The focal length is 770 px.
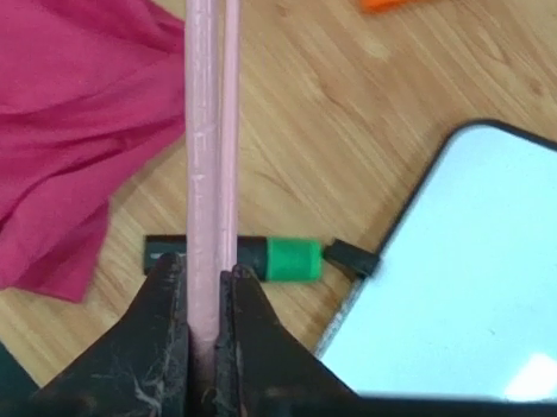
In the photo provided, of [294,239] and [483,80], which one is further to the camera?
[483,80]

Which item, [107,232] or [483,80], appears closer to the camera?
[107,232]

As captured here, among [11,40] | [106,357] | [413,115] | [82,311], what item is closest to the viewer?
[106,357]

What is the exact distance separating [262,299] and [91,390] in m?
0.042

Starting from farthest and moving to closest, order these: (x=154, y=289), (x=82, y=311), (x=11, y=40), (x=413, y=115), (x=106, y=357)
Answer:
(x=413, y=115)
(x=82, y=311)
(x=11, y=40)
(x=154, y=289)
(x=106, y=357)

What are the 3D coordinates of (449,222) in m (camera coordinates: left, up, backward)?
(-0.097, -0.008, -0.451)

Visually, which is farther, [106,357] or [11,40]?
[11,40]

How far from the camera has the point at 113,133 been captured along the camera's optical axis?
42.7 cm

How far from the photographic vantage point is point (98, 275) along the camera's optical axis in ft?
1.447

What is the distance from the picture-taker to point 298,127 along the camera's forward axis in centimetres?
48.4

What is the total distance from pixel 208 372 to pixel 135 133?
356mm

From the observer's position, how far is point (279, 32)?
1.598ft

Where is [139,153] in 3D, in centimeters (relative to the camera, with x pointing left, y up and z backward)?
(8.0, 3.1, -43.5)

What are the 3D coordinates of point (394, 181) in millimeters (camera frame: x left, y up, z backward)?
(-73, 18, -497)

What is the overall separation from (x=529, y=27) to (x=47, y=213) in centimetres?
34.7

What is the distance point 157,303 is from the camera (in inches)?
4.60

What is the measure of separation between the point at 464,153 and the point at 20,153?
25.6 centimetres

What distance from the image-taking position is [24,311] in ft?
1.404

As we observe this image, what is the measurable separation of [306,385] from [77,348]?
0.372 m

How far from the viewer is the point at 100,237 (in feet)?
1.439

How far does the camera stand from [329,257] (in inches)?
17.93

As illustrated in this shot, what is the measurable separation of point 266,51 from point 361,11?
7.1cm

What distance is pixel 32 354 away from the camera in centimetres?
42.7
